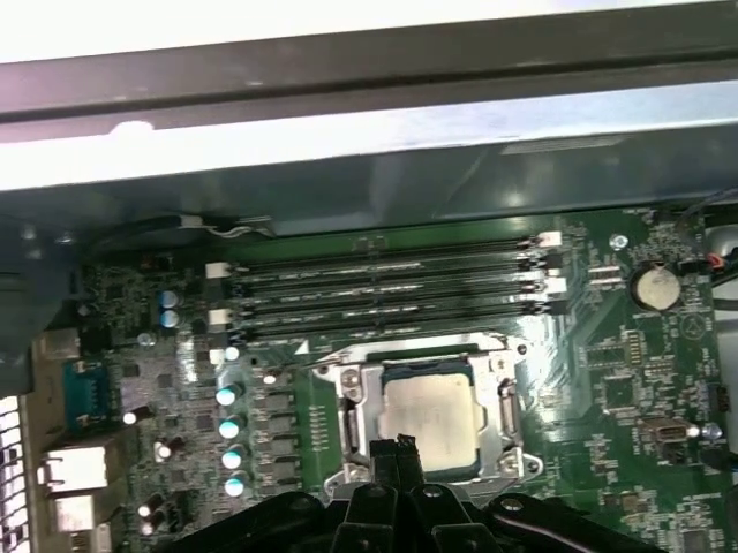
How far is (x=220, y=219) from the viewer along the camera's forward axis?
18.3 cm

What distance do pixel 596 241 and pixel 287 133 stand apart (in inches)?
7.65

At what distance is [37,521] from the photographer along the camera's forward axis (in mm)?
179

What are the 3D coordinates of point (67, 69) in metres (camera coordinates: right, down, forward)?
(-0.044, -0.031, 0.067)

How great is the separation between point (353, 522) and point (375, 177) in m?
0.089

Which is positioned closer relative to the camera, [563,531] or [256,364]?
[563,531]

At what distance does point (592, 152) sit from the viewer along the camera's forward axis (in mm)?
123

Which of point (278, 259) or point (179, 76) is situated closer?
point (179, 76)

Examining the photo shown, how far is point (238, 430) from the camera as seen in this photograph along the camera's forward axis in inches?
8.13

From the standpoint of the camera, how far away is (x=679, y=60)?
6.8cm

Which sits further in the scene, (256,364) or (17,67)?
(256,364)

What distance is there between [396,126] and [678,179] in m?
0.156

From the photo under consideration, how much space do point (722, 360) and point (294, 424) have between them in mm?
219

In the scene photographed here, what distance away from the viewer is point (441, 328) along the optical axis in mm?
215

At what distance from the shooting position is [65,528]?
7.28 inches

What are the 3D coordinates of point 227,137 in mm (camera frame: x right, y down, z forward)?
(-21, -21, 68)

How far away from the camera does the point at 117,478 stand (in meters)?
0.195

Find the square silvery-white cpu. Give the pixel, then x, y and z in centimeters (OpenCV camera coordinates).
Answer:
(429, 413), at (2.8, 6.0, 20.7)
